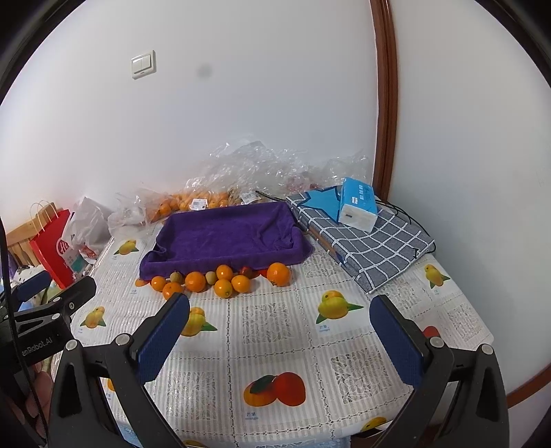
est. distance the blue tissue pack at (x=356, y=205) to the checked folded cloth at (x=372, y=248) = 10 cm
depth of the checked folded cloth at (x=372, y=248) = 42 cm
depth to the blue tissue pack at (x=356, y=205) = 46 cm
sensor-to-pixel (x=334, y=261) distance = 43 cm
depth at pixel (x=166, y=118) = 54 cm
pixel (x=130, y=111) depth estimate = 49 cm
